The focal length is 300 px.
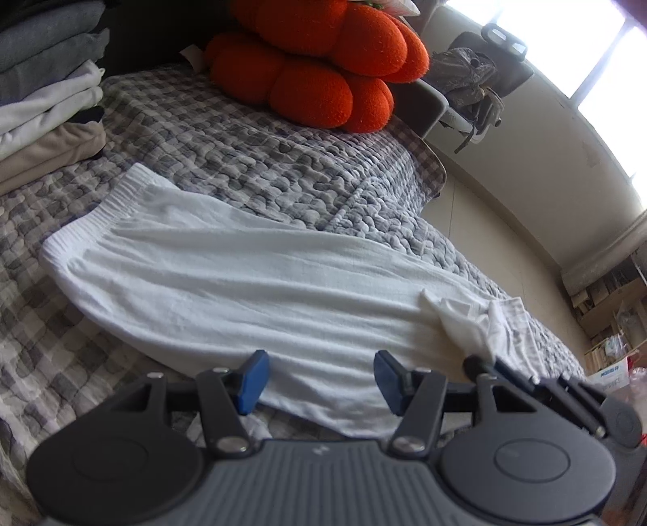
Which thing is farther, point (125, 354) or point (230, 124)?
point (230, 124)

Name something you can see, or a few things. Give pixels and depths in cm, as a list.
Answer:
- white garment (251, 283): 19.5 cm
- cushion (319, 60): 36.9 cm
- bed (251, 161): 30.5 cm

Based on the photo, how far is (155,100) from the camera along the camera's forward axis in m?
0.30

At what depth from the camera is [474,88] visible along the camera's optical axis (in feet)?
3.50

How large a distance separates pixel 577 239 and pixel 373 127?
226.6 centimetres

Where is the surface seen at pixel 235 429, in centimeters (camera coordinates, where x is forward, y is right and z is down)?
(6.8, -2.1, 3.7)

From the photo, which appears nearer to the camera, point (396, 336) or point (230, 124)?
point (396, 336)

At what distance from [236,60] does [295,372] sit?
43.8 centimetres

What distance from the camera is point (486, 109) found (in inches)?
44.71

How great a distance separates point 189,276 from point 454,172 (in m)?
2.14

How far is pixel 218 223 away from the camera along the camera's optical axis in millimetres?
226

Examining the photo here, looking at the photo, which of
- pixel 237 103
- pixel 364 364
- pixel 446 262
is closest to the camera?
pixel 364 364

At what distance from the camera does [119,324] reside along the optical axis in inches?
5.58

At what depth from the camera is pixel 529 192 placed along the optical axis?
5.627 feet

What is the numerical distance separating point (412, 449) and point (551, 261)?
2567 mm

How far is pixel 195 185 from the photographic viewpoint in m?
0.25

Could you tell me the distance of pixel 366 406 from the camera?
168 mm

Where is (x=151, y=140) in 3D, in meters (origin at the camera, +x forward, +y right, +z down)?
(0.255, -0.177, -0.151)
